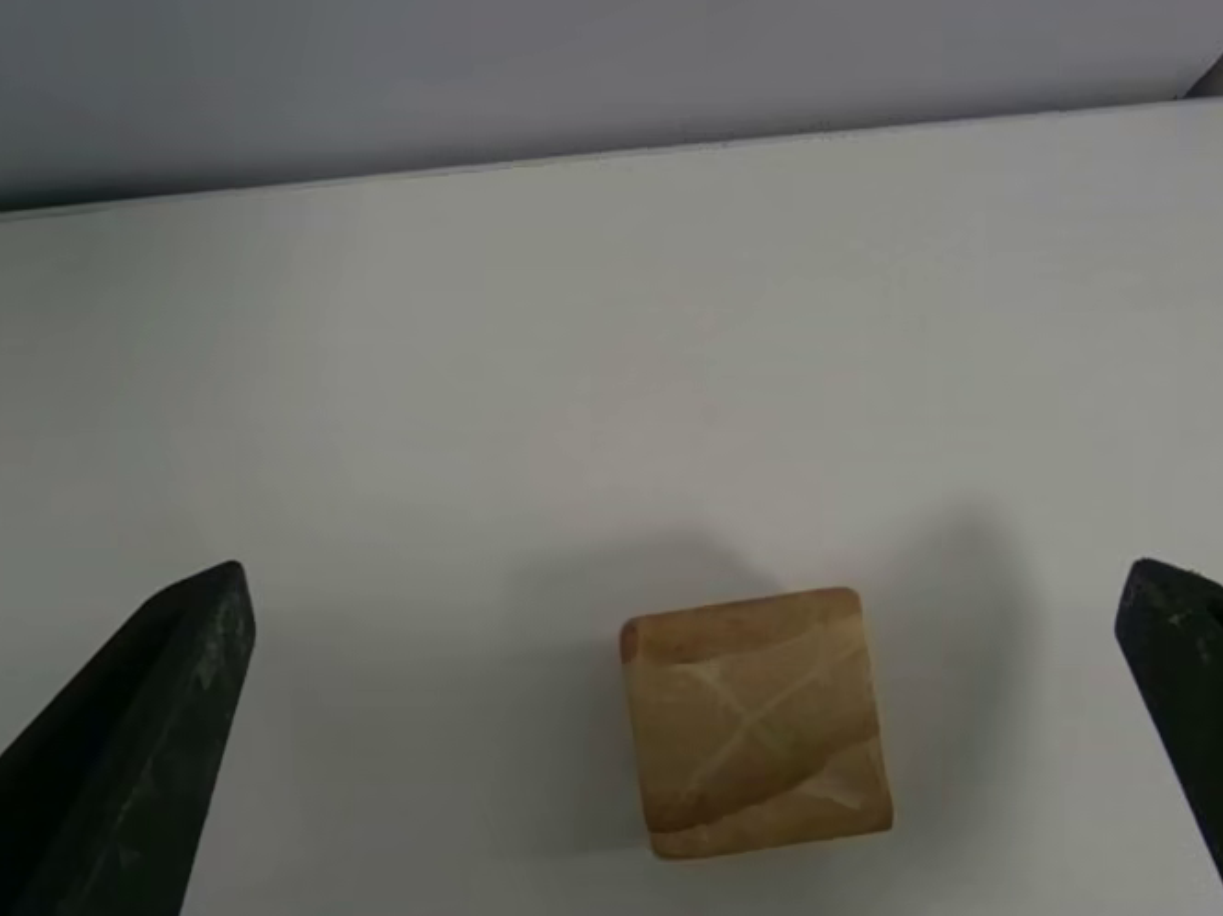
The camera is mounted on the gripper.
Query: To pick up the small wooden cube at (756, 721), how wide is it across? A rough figure will do. Write numbers in words.
Result: twenty-six millimetres
Query: Checking: how far is the small wooden cube at (756, 721) from my camera right now? A rough figure will do. Write numbers in words.
Result: one hundred twenty-six millimetres
